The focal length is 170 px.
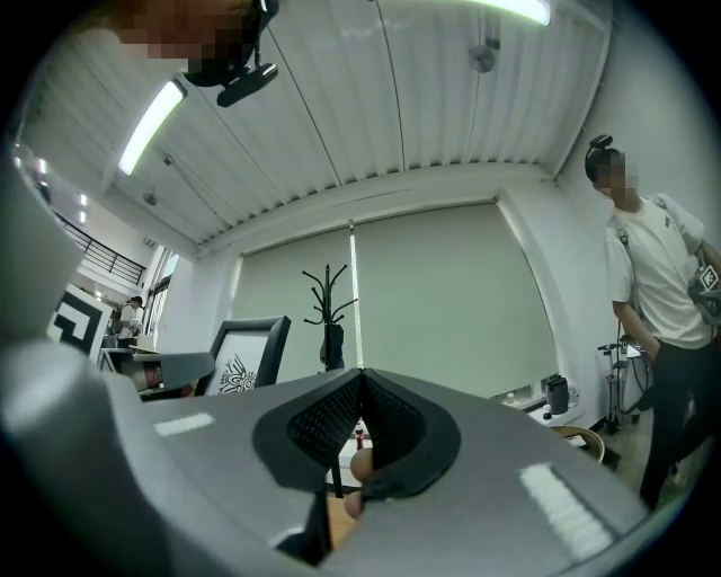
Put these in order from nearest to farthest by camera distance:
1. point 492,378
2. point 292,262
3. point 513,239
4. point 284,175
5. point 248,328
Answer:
point 248,328 → point 492,378 → point 513,239 → point 284,175 → point 292,262

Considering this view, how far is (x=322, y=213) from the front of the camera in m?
1.82

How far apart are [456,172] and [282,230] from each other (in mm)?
2125

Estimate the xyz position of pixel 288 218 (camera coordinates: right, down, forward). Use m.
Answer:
(-0.884, -0.793, 1.855)

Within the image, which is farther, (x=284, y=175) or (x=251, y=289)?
(x=251, y=289)

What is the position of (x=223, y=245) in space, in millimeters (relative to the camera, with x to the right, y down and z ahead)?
(-2113, -595, 2109)

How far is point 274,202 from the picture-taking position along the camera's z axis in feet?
6.08

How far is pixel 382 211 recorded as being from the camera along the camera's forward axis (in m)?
1.76

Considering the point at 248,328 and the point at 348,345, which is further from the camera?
the point at 348,345

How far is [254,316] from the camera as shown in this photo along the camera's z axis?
1780 millimetres

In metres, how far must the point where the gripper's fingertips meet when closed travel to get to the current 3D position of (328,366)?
0.86

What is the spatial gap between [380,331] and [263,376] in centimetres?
130.8

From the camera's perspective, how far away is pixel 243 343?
172 millimetres

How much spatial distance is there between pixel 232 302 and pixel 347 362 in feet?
5.85

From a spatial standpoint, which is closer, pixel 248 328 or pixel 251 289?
pixel 248 328

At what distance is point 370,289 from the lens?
1548 millimetres

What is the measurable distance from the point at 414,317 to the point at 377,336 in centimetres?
34.1

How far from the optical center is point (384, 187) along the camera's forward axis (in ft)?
5.27

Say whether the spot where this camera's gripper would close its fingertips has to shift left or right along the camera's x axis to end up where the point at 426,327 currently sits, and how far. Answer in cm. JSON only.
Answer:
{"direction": "right", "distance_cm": 52.3}

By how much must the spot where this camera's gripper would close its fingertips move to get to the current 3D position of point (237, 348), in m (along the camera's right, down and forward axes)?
(-0.143, 0.024, 0.061)

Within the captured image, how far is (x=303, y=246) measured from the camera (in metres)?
1.96

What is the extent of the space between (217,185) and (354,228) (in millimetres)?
1706

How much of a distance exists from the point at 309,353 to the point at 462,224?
197.8 cm

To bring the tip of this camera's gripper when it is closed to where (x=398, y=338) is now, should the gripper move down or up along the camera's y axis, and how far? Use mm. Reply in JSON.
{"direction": "down", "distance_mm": 391}

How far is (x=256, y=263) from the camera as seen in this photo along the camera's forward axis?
6.870ft

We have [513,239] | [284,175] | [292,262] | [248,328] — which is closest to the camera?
[248,328]

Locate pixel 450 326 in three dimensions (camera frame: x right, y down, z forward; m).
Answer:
(0.704, 0.340, 1.258)
